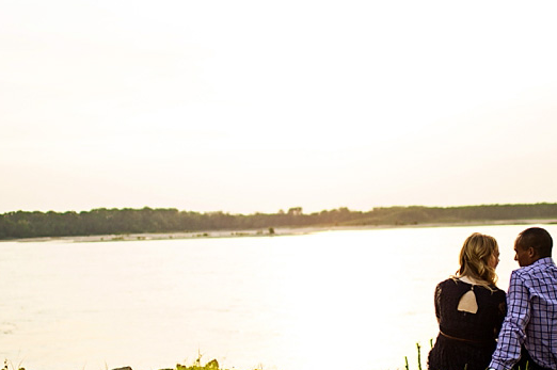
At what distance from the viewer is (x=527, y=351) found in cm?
873

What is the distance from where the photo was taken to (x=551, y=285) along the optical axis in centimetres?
821

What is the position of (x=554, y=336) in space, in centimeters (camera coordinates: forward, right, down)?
(851, 367, 202)

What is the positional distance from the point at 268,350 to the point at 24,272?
34288 mm

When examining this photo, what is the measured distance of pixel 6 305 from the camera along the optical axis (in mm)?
28825

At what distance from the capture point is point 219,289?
3275 centimetres

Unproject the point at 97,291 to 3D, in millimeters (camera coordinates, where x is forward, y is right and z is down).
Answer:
(33658, -9453, 5600)

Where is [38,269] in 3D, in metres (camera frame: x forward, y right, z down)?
(50.22, -18.63, 6.60)

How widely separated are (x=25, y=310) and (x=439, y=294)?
22.6m

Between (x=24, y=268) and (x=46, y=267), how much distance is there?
67.2 inches

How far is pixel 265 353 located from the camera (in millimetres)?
18103

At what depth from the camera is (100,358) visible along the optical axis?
17554 mm

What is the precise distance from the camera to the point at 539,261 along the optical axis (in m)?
8.44

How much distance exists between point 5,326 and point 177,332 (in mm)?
6671

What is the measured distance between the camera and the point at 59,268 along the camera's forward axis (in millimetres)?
50499

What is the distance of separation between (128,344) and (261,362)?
5.11 metres

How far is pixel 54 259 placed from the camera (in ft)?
204

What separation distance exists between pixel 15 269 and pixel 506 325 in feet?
160
